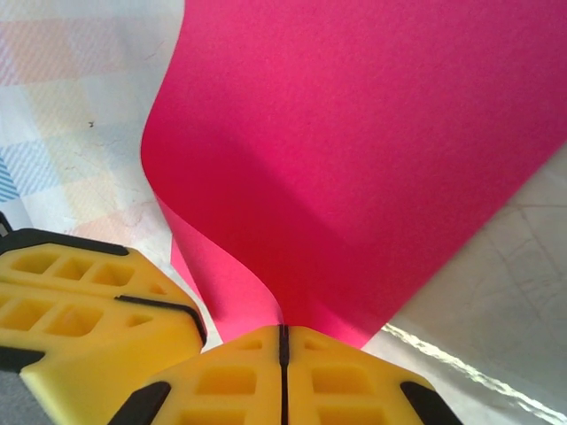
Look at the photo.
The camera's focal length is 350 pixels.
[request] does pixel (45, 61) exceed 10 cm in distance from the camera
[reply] Yes.
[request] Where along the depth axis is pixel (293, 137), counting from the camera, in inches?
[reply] 3.5
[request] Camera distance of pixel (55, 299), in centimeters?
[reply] 9.3
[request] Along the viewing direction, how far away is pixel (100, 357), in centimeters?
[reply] 8.0
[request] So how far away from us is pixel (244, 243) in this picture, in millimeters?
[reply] 119
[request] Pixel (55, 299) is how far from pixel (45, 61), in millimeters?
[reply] 175
